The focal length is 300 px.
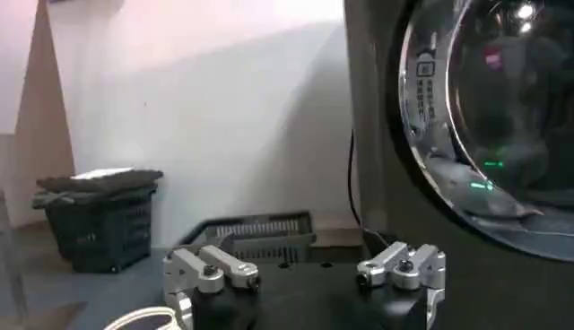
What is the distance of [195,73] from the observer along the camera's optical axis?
1.41 meters

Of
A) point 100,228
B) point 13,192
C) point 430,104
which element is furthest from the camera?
point 13,192

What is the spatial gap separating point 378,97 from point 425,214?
0.723 feet

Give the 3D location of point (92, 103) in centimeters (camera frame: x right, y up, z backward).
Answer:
(-105.0, 35.1, -158.2)

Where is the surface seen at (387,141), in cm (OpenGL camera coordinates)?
(17.3, 4.8, -51.6)

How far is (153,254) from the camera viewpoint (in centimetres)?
151.9

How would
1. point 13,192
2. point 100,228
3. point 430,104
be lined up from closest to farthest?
point 430,104, point 100,228, point 13,192

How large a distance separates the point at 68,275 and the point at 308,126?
131.8 centimetres

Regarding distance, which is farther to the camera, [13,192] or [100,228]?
[13,192]

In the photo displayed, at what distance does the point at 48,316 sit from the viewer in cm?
101.6

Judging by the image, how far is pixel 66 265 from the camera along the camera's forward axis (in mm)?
1521

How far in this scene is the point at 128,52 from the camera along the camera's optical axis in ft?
4.86

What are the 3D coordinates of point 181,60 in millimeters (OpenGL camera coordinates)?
(-511, 521, -1419)

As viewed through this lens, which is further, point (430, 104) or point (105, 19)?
point (105, 19)

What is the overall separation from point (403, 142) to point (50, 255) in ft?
6.80

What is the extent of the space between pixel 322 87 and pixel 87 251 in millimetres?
1283

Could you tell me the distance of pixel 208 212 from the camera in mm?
1505

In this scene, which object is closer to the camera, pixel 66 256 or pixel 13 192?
pixel 66 256

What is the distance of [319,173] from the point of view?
4.392 feet

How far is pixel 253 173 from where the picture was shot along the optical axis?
1.42 meters

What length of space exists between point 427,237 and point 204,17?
133.1cm

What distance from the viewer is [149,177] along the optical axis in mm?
1387

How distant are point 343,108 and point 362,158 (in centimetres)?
75.5
